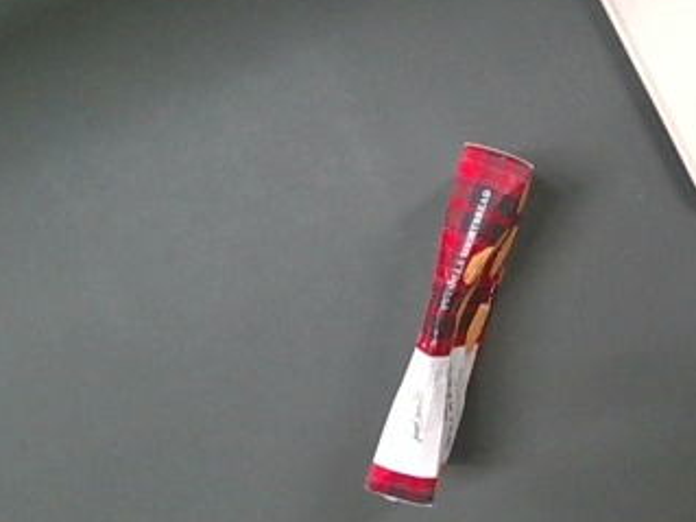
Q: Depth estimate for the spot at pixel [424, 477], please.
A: approximately 48.5 cm
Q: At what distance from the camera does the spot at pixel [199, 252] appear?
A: approximately 60.8 cm
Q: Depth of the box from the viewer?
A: approximately 48.1 cm
